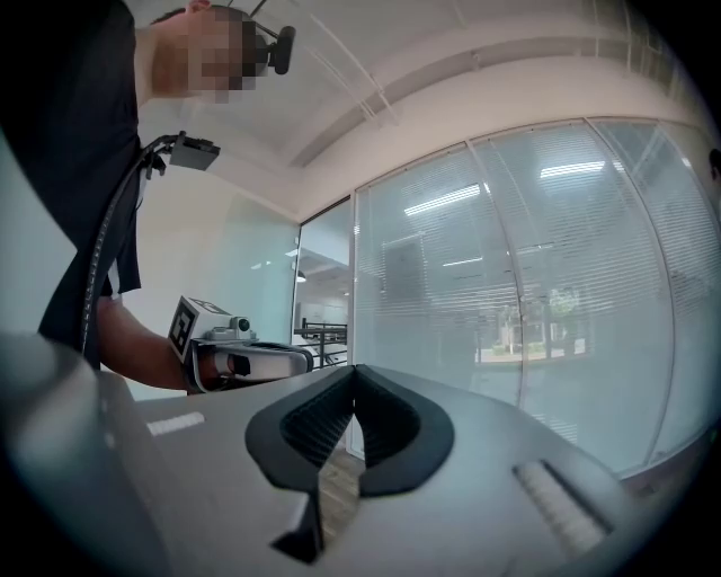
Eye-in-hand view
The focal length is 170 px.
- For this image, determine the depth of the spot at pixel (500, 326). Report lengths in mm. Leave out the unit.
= 696
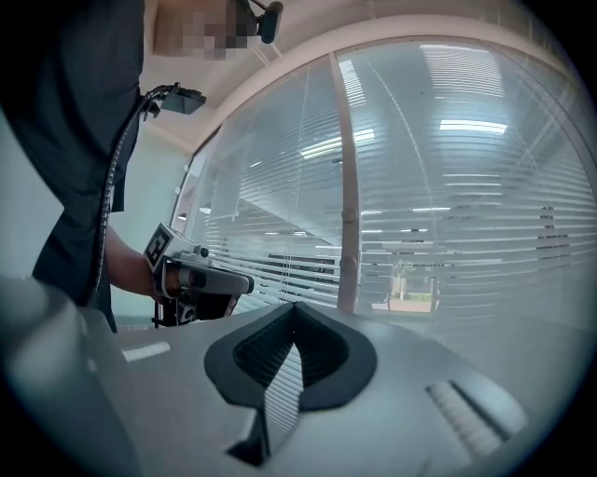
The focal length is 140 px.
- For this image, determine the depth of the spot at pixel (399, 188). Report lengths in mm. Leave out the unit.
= 250
